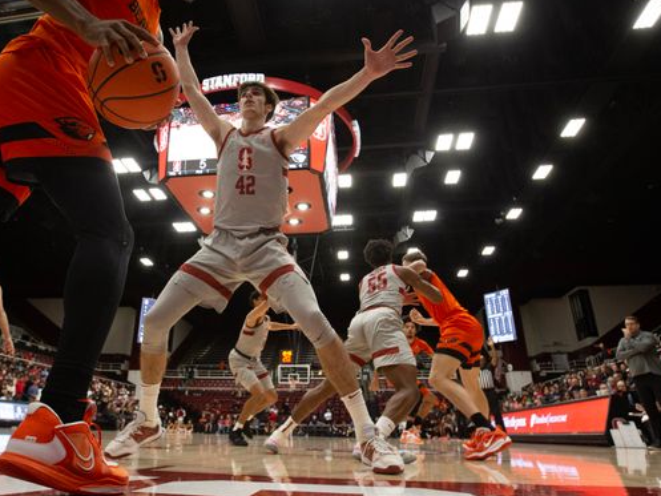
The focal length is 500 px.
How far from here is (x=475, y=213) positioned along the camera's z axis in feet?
52.6

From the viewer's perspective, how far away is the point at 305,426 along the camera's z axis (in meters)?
20.5

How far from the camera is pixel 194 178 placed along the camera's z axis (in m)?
6.40

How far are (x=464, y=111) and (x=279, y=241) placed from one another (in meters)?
8.79

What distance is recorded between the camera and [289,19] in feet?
24.2

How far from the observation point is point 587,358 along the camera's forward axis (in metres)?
21.8

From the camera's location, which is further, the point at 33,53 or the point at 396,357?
the point at 396,357

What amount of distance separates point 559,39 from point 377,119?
10.8ft

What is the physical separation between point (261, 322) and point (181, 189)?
2.26m

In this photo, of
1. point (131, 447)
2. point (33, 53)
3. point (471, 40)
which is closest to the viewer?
point (33, 53)

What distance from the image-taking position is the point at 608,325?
23600 mm

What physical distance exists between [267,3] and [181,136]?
2.50 metres

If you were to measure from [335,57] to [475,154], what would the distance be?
246 inches

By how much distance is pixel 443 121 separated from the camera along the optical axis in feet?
34.2

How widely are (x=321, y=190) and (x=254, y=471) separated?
4820 mm

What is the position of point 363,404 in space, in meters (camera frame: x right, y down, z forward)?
(0.15, 0.77, 2.56)

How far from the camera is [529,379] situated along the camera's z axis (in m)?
23.8

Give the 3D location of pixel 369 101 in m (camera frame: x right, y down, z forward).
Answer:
(0.68, -2.72, 9.16)

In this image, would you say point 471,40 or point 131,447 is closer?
point 131,447

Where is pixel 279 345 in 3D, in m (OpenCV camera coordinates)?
(-3.24, 5.88, 30.74)

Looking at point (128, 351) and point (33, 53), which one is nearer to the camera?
point (33, 53)

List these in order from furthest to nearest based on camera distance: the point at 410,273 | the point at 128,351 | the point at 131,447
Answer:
the point at 128,351, the point at 410,273, the point at 131,447

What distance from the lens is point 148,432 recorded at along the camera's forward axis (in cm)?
266
